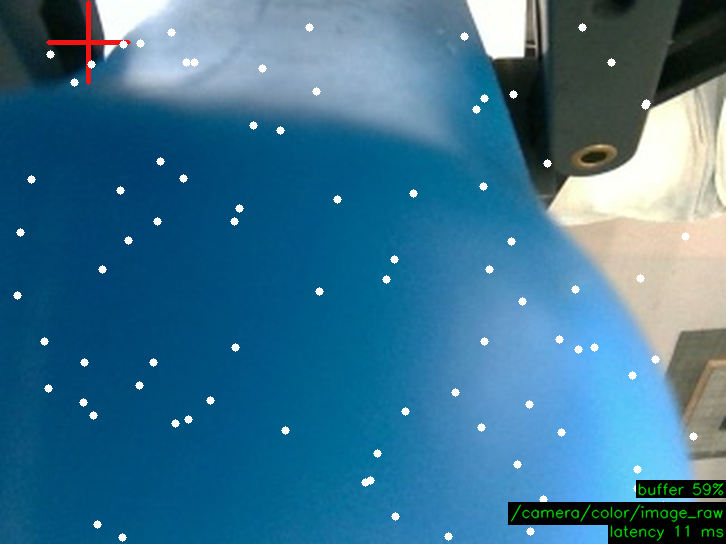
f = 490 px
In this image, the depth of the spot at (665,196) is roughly 46 cm.
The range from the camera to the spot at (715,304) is 119 cm.
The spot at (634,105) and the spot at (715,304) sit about 142 cm from each other.
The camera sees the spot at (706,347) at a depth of 127 cm.
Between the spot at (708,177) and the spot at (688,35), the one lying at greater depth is the spot at (708,177).
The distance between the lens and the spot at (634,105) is 7 cm.
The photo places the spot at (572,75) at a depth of 6 cm.
